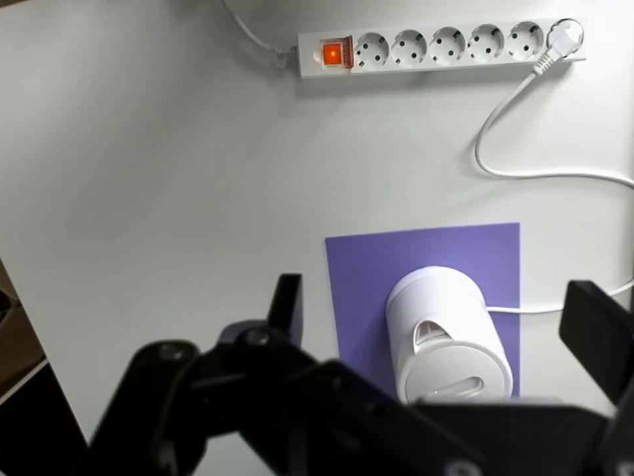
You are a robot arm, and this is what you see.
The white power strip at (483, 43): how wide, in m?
0.046 meters
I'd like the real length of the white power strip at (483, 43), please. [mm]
277 millimeters
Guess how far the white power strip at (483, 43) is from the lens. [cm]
55.1 centimeters
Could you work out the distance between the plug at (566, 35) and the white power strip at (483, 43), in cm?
8.6 centimeters
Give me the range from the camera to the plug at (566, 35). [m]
0.525 meters
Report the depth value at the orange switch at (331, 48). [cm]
55.2 centimeters
